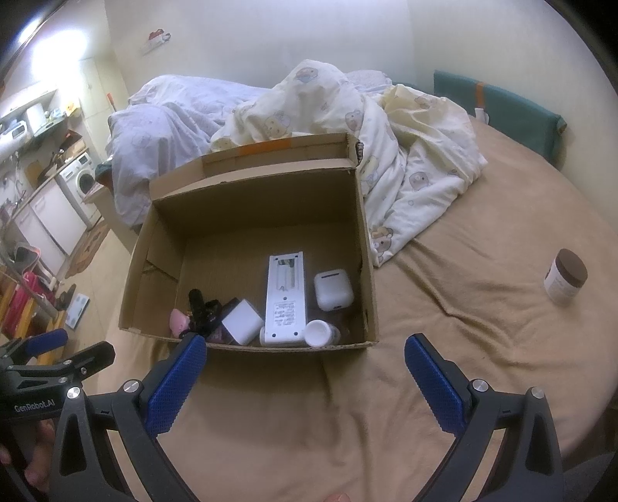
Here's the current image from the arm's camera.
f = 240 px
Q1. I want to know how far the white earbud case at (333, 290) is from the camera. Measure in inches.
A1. 10.3 inches

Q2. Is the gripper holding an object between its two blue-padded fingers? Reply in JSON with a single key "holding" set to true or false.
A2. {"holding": false}

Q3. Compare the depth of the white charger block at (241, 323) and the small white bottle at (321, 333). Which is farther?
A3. the white charger block

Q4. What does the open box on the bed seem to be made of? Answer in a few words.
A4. Brown corrugated cardboard

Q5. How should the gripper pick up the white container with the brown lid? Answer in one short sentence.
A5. Close the jaws gently around the sides of its white body and lift it straight off the sheet.

